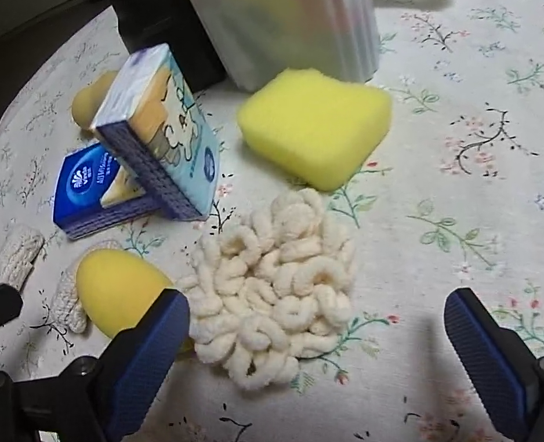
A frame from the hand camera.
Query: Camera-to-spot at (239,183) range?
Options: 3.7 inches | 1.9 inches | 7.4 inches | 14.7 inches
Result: 7.4 inches
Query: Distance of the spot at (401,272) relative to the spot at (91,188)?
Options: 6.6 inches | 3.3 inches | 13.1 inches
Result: 6.6 inches
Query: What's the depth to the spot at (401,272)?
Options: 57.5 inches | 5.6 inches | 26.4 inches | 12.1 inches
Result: 5.6 inches
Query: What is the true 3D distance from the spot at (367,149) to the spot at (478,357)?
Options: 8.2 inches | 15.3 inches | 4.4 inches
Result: 4.4 inches
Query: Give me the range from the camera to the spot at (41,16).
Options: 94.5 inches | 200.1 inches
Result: 94.5 inches
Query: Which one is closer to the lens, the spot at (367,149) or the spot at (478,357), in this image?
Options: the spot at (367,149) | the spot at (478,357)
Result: the spot at (478,357)
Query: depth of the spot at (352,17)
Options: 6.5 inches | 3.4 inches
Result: 6.5 inches
